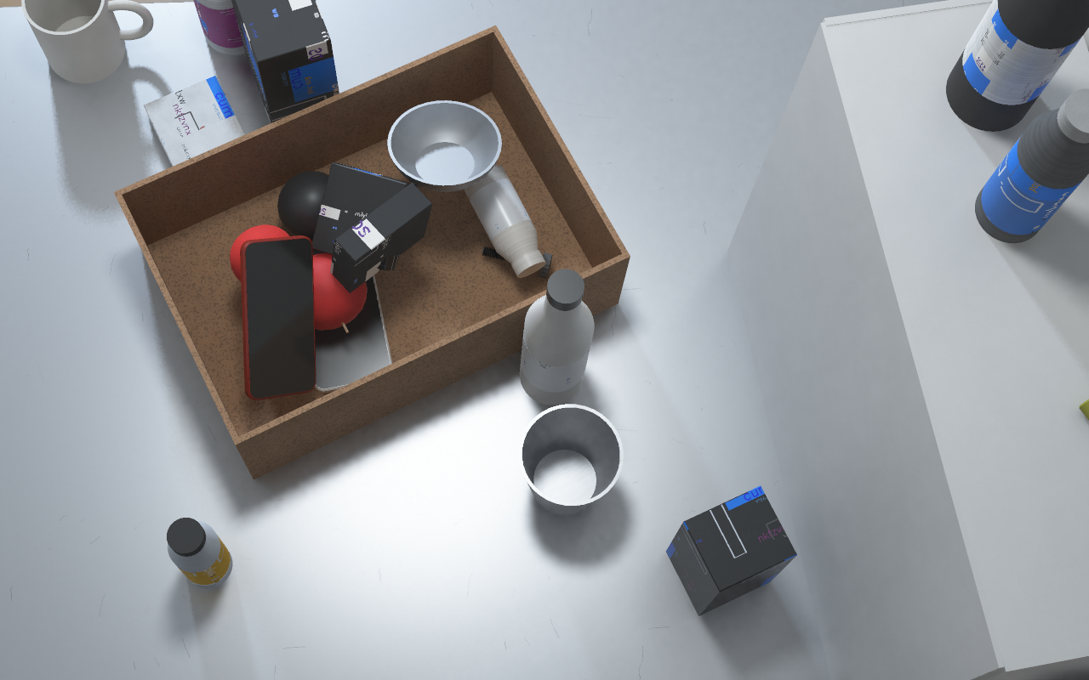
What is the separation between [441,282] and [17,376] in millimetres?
402

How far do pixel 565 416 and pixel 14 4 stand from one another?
1.450m

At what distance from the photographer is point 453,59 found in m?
1.470

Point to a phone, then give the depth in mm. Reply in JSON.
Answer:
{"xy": [278, 316], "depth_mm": 1387}

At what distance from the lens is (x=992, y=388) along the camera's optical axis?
3.411 ft

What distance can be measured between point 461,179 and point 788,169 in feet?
1.055

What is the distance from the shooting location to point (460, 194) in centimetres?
153.4

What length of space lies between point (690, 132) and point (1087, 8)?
636 mm

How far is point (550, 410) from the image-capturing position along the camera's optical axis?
1.370m

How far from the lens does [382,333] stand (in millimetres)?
1475

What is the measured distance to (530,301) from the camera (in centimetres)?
137.6

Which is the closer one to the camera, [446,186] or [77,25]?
[446,186]

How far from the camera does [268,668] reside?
1380 millimetres

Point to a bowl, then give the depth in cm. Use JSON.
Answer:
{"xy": [444, 145], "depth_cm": 146.3}

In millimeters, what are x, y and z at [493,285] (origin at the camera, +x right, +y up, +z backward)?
(-49, 52, -1504)

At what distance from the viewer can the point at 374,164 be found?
1540 millimetres

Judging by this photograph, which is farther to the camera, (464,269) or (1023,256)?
(464,269)

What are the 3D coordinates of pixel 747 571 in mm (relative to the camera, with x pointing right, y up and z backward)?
(168, -192, -1301)

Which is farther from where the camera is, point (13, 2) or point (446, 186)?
point (13, 2)
